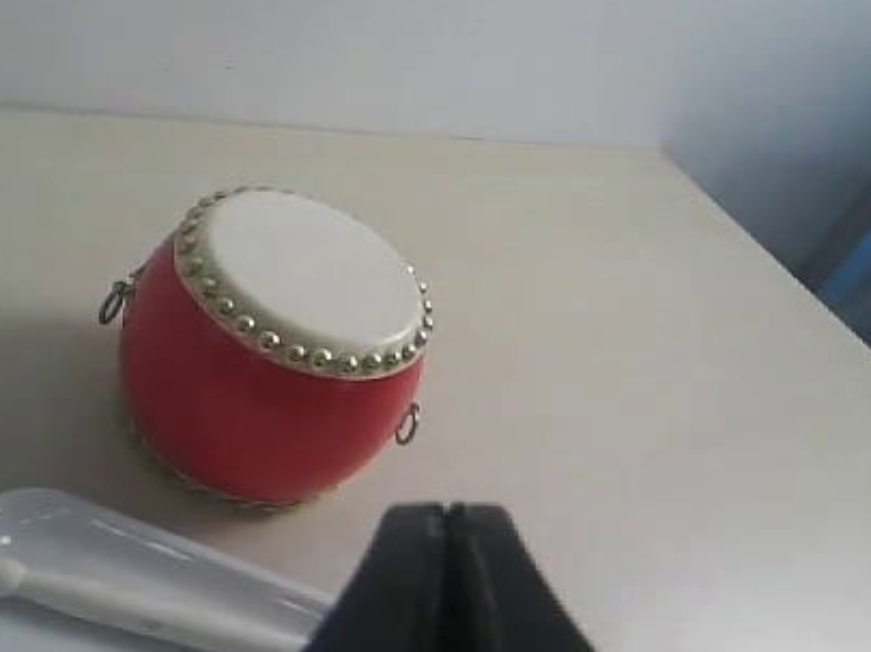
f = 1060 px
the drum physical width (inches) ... 5.7
